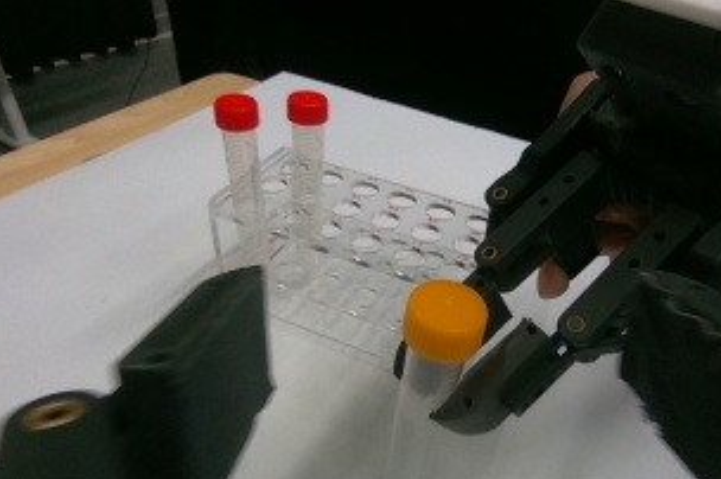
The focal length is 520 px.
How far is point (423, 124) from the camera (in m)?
0.547
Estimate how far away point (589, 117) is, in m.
0.166
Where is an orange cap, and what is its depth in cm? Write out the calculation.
Pixel: (444, 307)
Edges: (404, 321), (485, 321)
Size in the image = 485 - 404 = 81 px
Real size ~ 2.0 cm
Depth = focal length * real size / size in the image = 520 * 2.0 / 81 = 12.8 cm
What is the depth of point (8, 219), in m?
0.363
